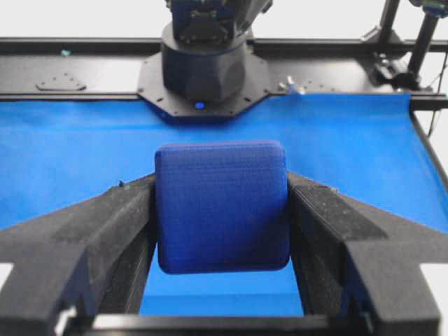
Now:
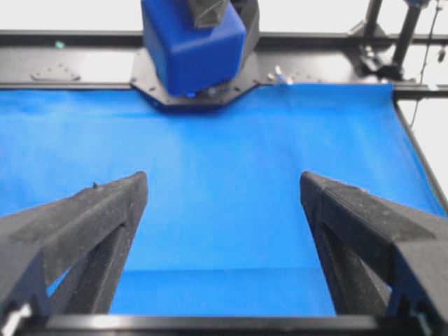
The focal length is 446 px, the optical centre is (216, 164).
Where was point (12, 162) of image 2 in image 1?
[16, 177]
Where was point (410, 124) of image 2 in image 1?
[427, 135]
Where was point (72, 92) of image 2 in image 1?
[78, 102]
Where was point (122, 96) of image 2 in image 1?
[129, 108]
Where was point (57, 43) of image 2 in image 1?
[63, 51]
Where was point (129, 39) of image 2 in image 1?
[135, 46]
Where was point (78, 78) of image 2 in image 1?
[84, 87]
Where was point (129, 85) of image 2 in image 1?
[136, 95]
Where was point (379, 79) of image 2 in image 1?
[395, 88]
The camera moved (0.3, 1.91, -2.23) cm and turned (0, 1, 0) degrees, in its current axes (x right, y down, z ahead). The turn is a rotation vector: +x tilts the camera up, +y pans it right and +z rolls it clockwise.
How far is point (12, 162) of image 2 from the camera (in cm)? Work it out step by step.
Same point in image 1: (16, 177)
Lens distortion: small
Corrected for the turn = (16, 177) rotated by (0, -1, 0) degrees = (7, 177)
Parallax in y = 177 - 162 = 15 px
Pixels from centre = 177 - 164 = 13 px
Depth = (focal length * move down - pixels from centre * move ahead) / parallax = (446 * 1.91 - 13 * (-2.23)) / 15 = (851.86 - (-28.99)) / 15 = 880.85 / 15 = 58.7 cm
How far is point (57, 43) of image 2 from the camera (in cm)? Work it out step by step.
Same point in image 1: (63, 51)
Lens distortion: small
Corrected for the turn = (63, 51) rotated by (0, -1, 0) degrees = (54, 50)
Parallax in y = 50 - 43 = 7 px, too small to triangulate
Estimated depth ~ 80.6 cm
